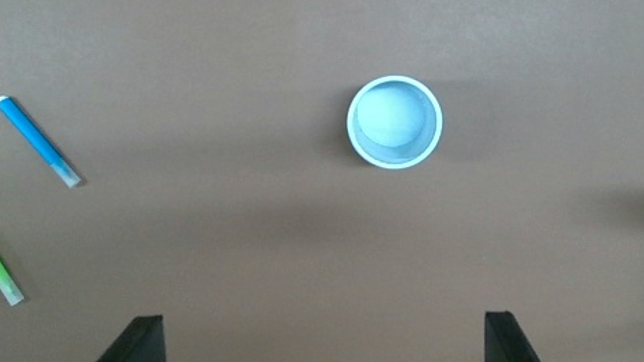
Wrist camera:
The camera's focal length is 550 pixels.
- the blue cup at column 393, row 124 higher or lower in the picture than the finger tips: higher
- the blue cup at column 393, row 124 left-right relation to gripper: right
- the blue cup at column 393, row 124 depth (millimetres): 606
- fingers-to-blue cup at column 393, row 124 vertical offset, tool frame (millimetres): 11 up
